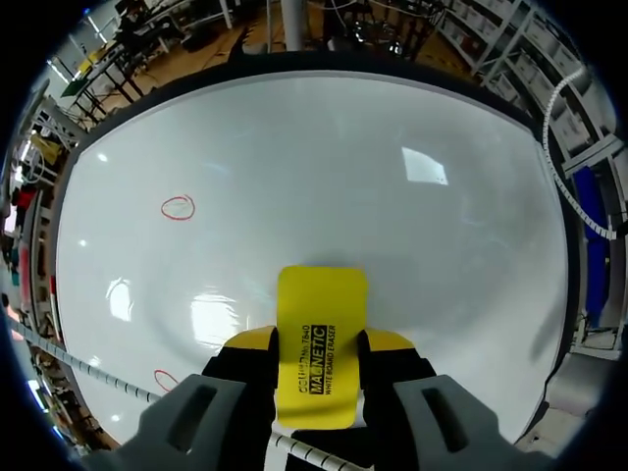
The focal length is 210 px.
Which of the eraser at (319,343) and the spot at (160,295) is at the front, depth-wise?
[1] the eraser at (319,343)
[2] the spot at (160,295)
1
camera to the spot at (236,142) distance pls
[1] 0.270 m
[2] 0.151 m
2
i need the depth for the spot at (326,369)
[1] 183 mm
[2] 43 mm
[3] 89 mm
3
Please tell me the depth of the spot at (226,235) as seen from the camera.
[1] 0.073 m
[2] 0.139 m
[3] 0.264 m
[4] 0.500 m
2
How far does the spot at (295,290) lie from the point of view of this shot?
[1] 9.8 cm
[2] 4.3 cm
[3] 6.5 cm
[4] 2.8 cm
1
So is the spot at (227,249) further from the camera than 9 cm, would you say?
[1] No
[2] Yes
2
